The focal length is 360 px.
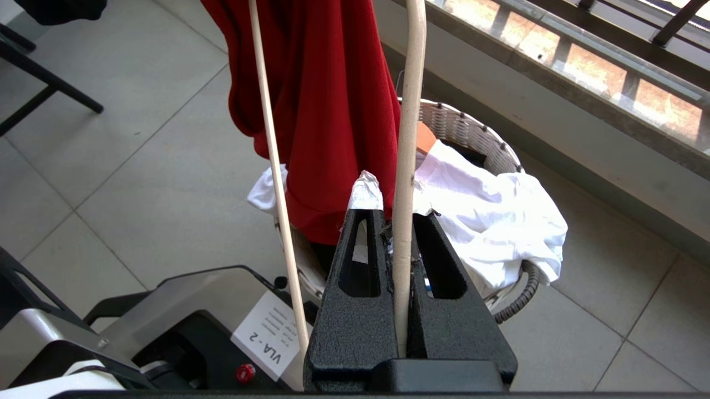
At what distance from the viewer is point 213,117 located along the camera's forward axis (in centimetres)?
98.0

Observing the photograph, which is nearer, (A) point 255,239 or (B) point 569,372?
(B) point 569,372

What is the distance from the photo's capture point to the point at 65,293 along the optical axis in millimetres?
864

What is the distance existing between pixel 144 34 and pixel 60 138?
1.284 ft

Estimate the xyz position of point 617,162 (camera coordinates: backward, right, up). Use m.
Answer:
(-0.684, 0.488, 0.069)

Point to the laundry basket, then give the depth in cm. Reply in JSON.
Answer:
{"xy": [472, 130], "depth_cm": 54.7}

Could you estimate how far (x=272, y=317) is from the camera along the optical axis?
21.93 inches

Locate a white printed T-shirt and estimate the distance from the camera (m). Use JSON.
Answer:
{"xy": [488, 215], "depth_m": 0.471}

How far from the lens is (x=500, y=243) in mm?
447

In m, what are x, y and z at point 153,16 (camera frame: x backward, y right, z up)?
(-1.119, -0.640, 0.565)

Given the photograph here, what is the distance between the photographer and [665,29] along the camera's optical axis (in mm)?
536

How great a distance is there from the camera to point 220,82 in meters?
1.015

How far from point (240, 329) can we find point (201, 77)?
0.766 meters

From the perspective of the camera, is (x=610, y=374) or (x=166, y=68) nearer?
(x=610, y=374)

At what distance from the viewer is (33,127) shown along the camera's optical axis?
1031 mm

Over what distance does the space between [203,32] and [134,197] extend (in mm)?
528

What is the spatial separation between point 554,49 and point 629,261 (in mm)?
475

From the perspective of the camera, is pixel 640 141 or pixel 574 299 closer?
pixel 640 141

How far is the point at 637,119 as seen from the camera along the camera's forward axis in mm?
581
